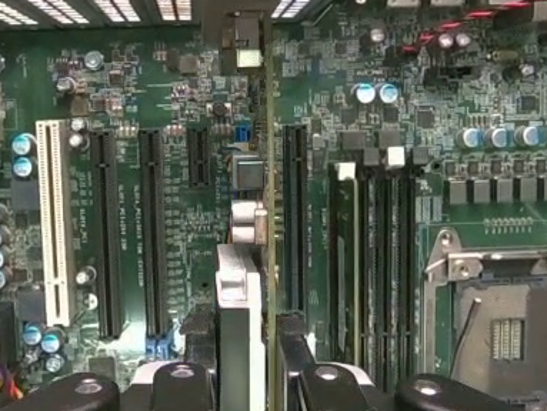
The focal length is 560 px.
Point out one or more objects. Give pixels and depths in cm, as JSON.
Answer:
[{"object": "green motherboard", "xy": [184, 94], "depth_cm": 23.5}, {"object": "gpu", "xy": [240, 301], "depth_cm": 13.9}, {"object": "CPU socket", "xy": [504, 331], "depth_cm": 27.1}]

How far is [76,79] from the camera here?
22.8 centimetres

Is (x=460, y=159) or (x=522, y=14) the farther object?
(x=460, y=159)

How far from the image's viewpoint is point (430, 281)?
10.28 inches

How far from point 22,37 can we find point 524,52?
21.7 centimetres

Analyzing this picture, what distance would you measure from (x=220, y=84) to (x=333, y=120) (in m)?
0.051

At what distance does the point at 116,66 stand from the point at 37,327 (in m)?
0.118

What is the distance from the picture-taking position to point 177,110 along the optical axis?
236mm

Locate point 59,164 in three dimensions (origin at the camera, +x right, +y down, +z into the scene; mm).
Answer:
(-87, -16, 221)

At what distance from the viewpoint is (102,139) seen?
0.227m

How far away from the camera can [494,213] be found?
26.2 centimetres

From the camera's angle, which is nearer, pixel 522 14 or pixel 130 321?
pixel 522 14

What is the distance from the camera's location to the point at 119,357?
0.249 meters

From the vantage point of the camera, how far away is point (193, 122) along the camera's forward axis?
238 mm

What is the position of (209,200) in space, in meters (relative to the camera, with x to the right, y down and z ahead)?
(-0.028, -0.002, 0.244)

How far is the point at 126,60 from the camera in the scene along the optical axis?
230 millimetres

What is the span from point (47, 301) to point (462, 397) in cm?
17.7
